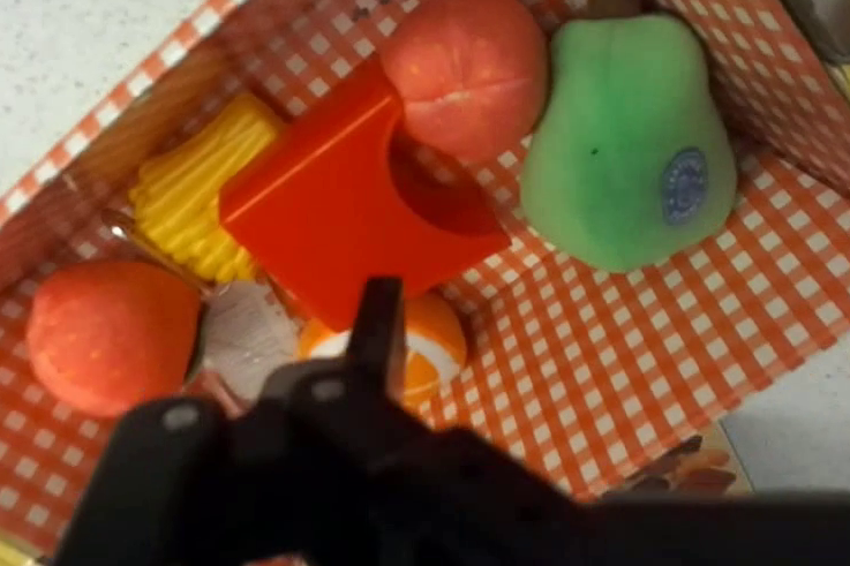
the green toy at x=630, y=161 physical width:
56 mm.
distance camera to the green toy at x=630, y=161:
242 mm.
